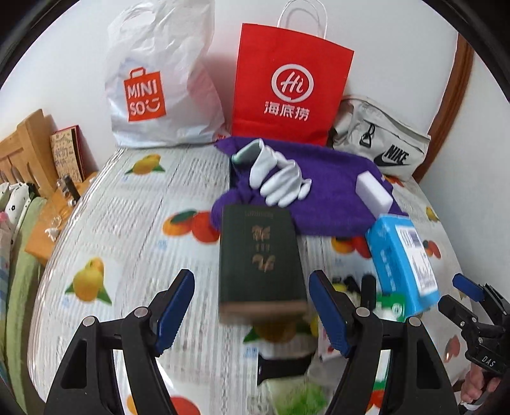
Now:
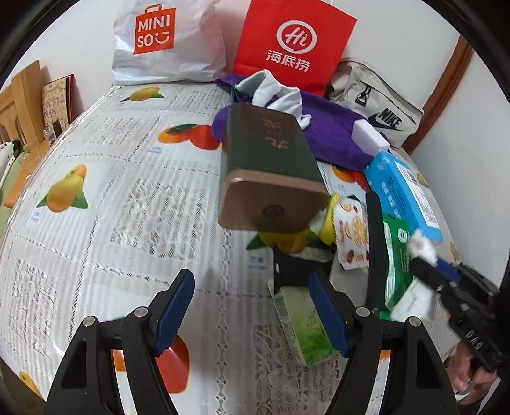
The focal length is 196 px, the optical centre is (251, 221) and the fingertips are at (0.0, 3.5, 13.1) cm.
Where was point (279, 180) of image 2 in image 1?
[261, 308]
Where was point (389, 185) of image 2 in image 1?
[388, 254]
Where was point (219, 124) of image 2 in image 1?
[217, 217]
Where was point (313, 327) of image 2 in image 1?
[289, 403]
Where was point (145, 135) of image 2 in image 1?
[150, 224]
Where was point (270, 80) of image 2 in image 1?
[265, 155]
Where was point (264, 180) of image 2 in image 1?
[248, 311]
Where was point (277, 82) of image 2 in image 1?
[272, 155]
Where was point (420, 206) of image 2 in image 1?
[416, 275]
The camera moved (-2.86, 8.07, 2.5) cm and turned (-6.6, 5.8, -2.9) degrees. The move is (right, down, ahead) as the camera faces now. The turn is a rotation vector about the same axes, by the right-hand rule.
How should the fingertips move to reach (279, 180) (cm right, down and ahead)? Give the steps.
In image 1: (261, 308)
Lens distortion: small
With the camera's turn undone = (261, 308) rotated by (6.6, -5.8, 2.9) degrees = (237, 282)
Parallax in y = 282 − 180 = 102 px
Pixels from centre = 282 − 221 = 61 px
Depth = (focal length × move down − pixels from centre × move ahead) / parallax = (196 × 8.07 − 61 × 2.5) / 102 = (1581.72 − 152.5) / 102 = 1429.22 / 102 = 14.0 cm
Right of the camera = (x − centre x) × depth / focal length = (279 − 251) × 14.0 / 196 = 2.0 cm
Down from the camera = (y − centre y) × depth / focal length = (180 − 221) × 14.0 / 196 = -2.9 cm
Offset = (right, down, depth) − fingertips = (2.0, -2.9, 14.0) − (0.0, 3.5, 13.1) = (2.0, -6.4, 0.9) cm
Would the fingertips close on that exact spot? no
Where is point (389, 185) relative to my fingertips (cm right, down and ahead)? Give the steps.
In image 1: (388, 254)
Lens distortion: too large to triangulate
Depth ≈ 22.9 cm
Right of the camera ≈ 20.0 cm
Down from the camera ≈ -5.2 cm
Offset = (right, down, depth) − fingertips = (20.0, -5.2, 22.9) − (0.0, 3.5, 13.1) = (20.0, -8.7, 9.8) cm
Would the fingertips close on that exact spot? no
